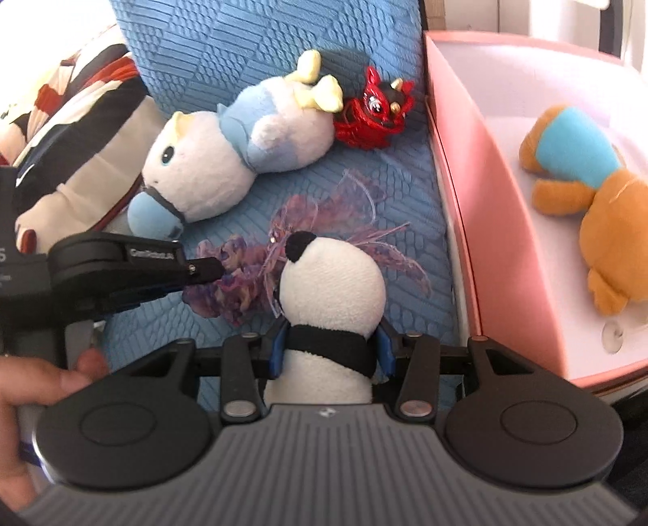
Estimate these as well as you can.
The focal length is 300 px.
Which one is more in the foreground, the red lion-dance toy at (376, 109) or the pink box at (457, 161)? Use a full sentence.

From the camera's viewpoint, the closer of the red lion-dance toy at (376, 109) and the pink box at (457, 161) is the pink box.

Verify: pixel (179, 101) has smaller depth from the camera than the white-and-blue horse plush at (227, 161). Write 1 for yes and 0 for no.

0

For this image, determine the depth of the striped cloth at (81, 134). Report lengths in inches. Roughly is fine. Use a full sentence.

Measured from the camera, the striped cloth at (81, 134) is 11 in away.

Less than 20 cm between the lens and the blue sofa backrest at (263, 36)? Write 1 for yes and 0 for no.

0

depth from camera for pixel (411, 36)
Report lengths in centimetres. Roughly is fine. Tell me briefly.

In camera coordinates, pixel (411, 36) has a depth of 24 cm.

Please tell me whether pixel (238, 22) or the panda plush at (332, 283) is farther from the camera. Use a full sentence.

Ranking pixel (238, 22) and the panda plush at (332, 283) by depth, the farther comes out as pixel (238, 22).

